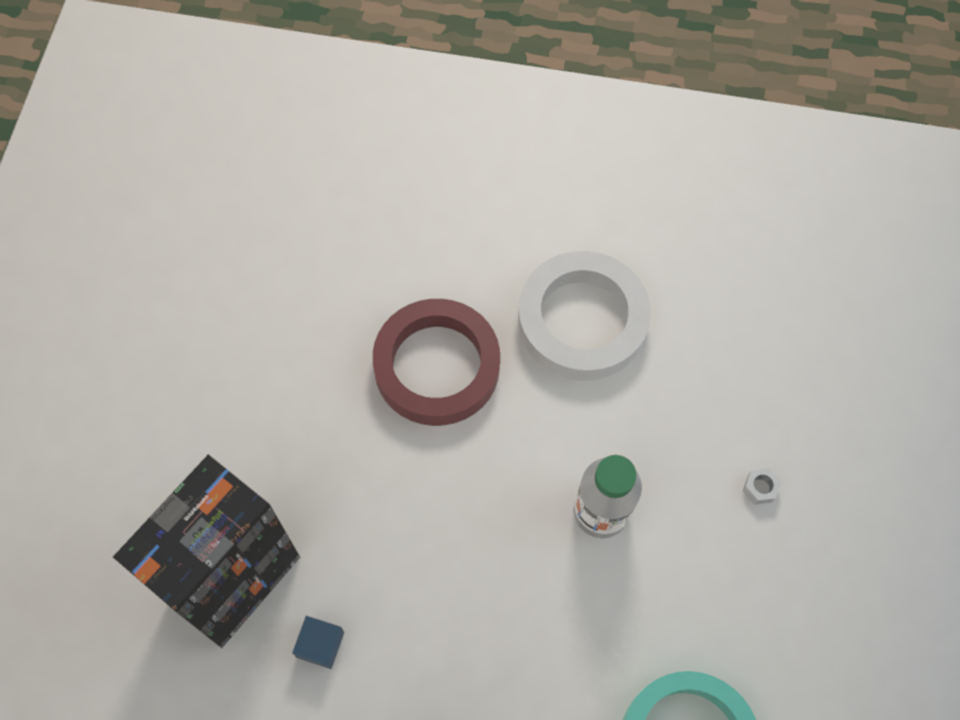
For this image, determine the depth of the box at 211,551. Report lengths in cm. Number only.
=> 75.6
In this image, is the block at 318,642 over 100 cm away from the camera? Reply YES or NO.
=> NO
Which one is closer to the lens, the bottle at 607,496 or the spot at 572,199, in this image?
=> bottle at 607,496
Please report the distance between the lens and the spot at 615,489. Report lengths in cm. Number only.
=> 83.5
Say the depth of the spot at 277,568. Report lengths in cm. Number only.
=> 87.8
Next, the distance between the block at 318,642 and the bottle at 607,496. Report lengths in cm. Number only.
=> 24.6
